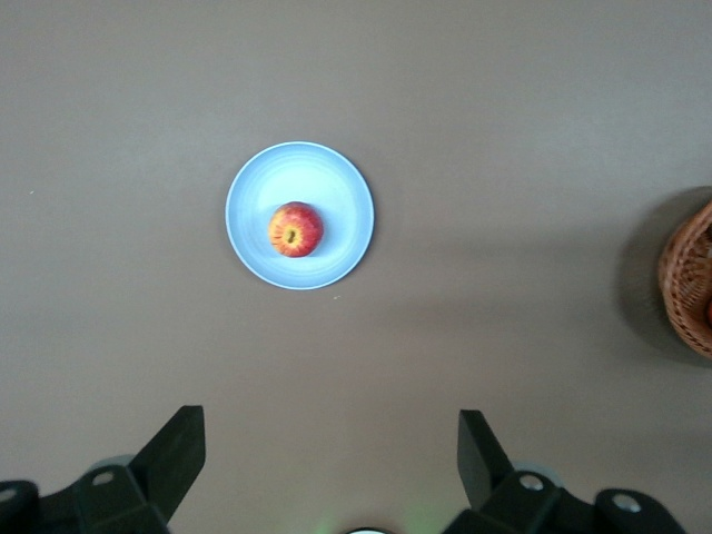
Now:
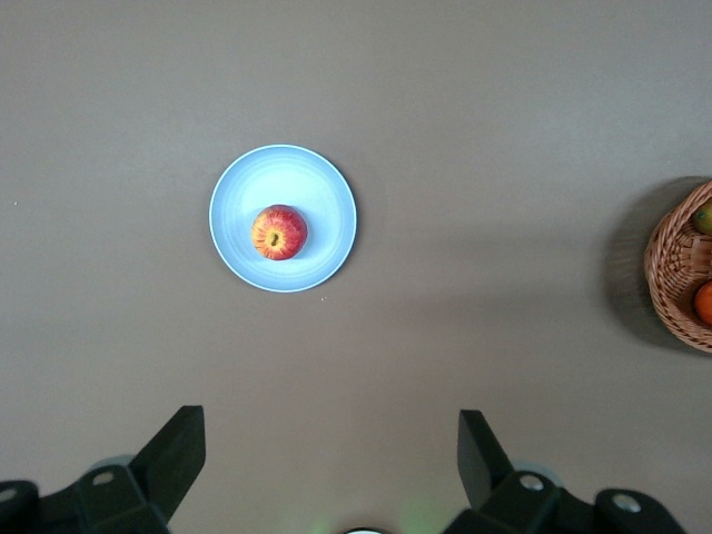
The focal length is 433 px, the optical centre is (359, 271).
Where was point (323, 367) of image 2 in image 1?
[333, 366]
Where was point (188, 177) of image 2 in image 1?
[205, 171]
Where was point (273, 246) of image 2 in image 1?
[289, 243]
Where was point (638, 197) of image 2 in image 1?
[654, 205]
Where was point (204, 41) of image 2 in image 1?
[226, 36]
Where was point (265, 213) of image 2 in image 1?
[283, 209]
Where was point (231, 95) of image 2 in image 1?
[252, 90]
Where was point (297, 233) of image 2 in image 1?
[314, 230]
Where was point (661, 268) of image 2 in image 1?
[676, 277]
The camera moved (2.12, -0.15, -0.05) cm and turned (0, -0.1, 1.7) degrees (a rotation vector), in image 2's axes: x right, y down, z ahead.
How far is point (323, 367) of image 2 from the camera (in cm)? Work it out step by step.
In image 1: (333, 366)
Lens distortion: small
Corrected for the turn = (333, 366) rotated by (0, 0.1, -1.7) degrees = (337, 367)
Shift in x = 337 − 323 = 14 px
Pixels from centre = 337 − 359 = -22 px
Depth = (focal length × move right − pixels from centre × move ahead) ÷ shift = (433 × 2.12 − (-22) × (-0.05)) ÷ 14 = (917.96 − 1.1) ÷ 14 = 916.86 ÷ 14 = 65.5 cm
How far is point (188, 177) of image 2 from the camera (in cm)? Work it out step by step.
In image 1: (205, 171)
Lens distortion: small
Corrected for the turn = (205, 171) rotated by (0, 0.1, -1.7) degrees = (203, 176)
Shift in x = 203 − 188 = 15 px
Pixels from centre = 203 − 359 = -156 px
Depth = (focal length × move right − pixels from centre × move ahead) ÷ shift = (433 × 2.12 − (-156) × (-0.05)) ÷ 15 = (917.96 − 7.8) ÷ 15 = 910.16 ÷ 15 = 60.7 cm
